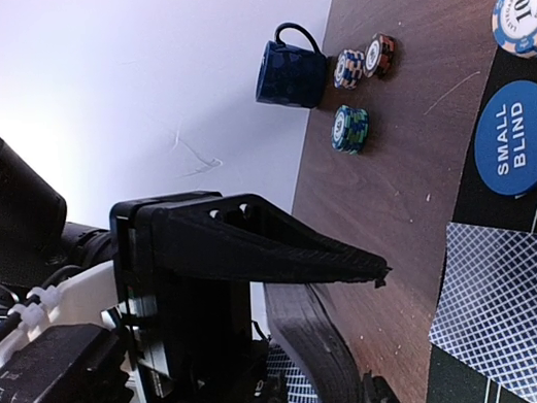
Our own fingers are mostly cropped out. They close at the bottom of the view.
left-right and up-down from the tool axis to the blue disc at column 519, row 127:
right: 7.8 cm; up: 6.6 cm
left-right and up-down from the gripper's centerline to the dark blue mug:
left: 3.9 cm; up: 7.1 cm
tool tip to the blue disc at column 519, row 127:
12.0 cm
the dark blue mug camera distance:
43.4 cm
